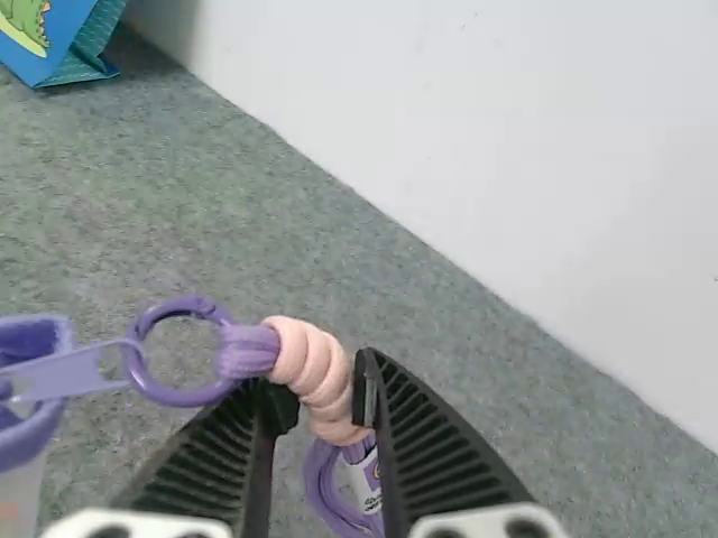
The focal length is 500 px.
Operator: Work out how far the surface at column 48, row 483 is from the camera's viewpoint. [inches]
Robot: The depth is 10.0 in.
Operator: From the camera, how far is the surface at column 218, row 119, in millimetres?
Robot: 471 mm.
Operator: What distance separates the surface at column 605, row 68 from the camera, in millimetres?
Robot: Around 333 mm.
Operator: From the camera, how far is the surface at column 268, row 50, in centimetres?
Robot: 44.4 cm.
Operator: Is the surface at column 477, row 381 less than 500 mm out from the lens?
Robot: yes
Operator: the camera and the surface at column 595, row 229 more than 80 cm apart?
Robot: no
